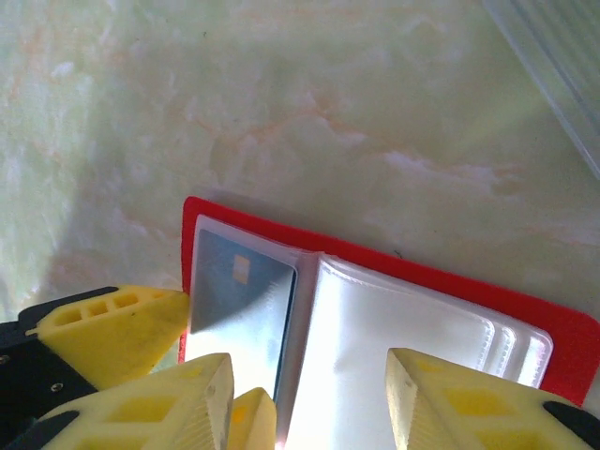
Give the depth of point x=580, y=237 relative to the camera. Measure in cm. The distance between the lens and point x=580, y=237 is 9.6 centimetres.
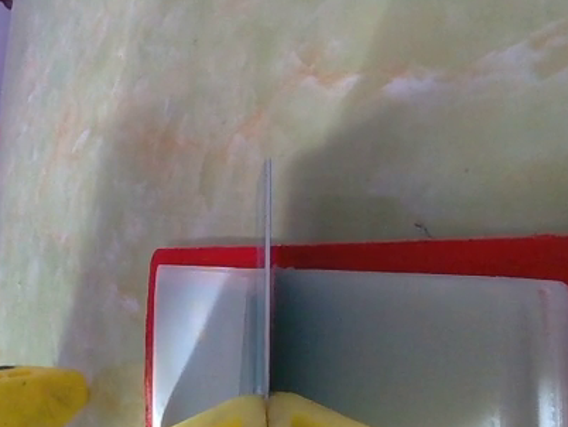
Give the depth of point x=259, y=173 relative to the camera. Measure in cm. The distance between the lens and point x=259, y=173 is 16.1 centimetres.
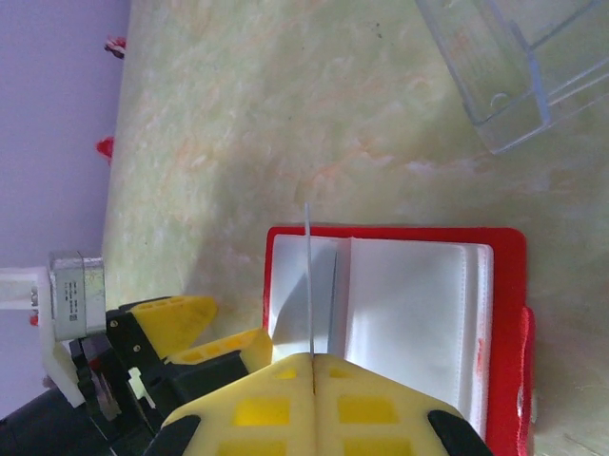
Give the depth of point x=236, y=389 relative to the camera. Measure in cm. The distance between the lens and point x=236, y=389 is 7.4 centimetres.
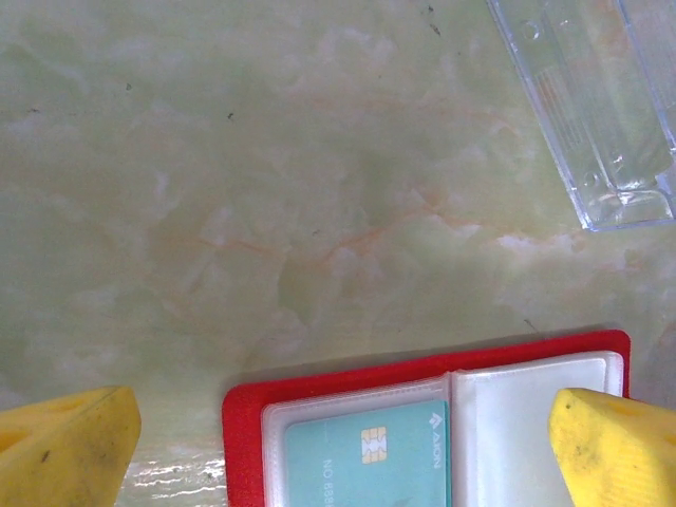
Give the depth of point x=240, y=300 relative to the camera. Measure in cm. The distance between the lens and point x=240, y=300 is 12.6 centimetres.
